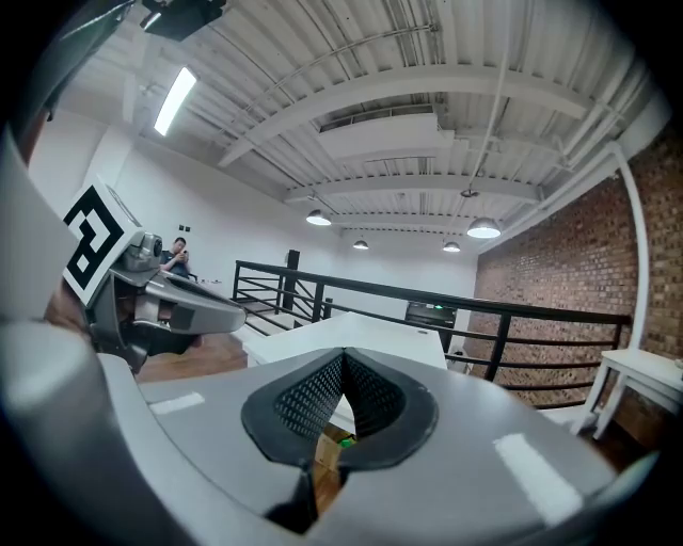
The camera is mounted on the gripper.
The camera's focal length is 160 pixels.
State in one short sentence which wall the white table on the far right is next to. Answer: The white table on the far right is next to the brick wall.
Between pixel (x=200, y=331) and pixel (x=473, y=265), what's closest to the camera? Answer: pixel (x=200, y=331)
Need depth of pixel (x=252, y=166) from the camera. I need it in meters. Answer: 3.1
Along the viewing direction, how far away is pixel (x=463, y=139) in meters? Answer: 1.3
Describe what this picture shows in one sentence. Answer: A fisheye view from a gripper shows its dark textured fingers in front of a white table, with a black railing, a brick wall, hanging lamps and a person in the background of a high-ceilinged room.
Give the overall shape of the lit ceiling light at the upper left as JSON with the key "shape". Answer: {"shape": "rectangle"}
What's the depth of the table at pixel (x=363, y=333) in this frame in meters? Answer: 0.7
